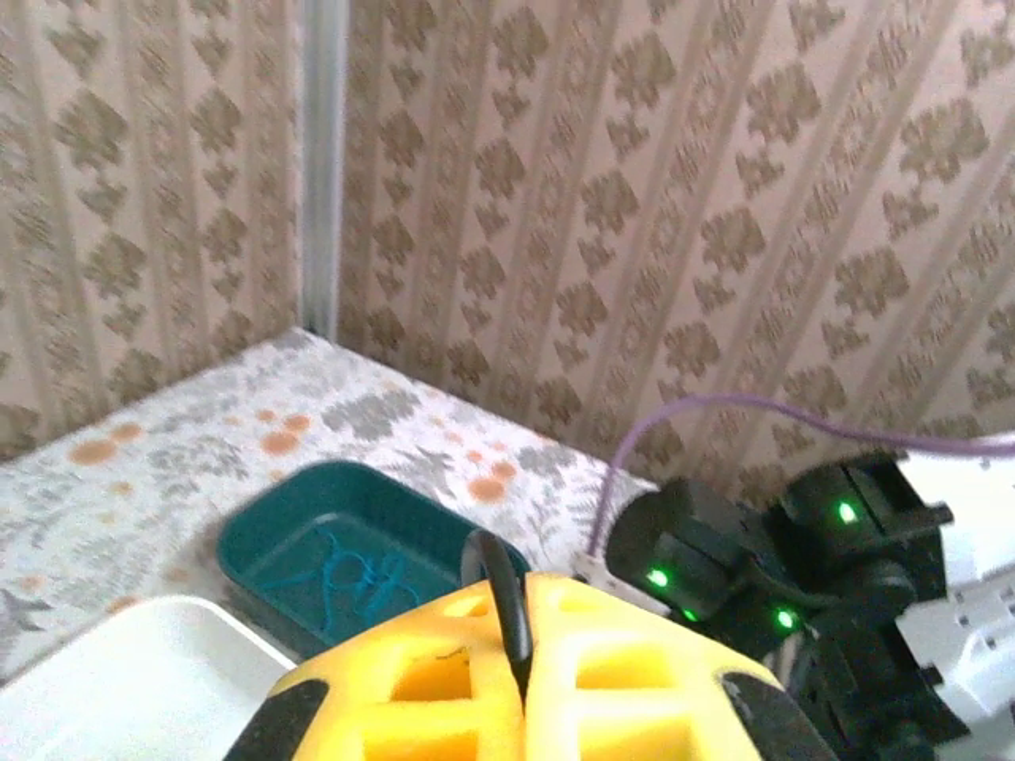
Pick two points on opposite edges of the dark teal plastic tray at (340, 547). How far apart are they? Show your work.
True size ≈ 17.5 cm
Opposite edges: (242, 593), (436, 503)
Apparent size = √((436 - 242)² + (593 - 503)²) = 214 px
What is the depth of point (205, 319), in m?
0.77
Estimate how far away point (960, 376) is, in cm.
61.1
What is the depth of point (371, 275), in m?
0.89
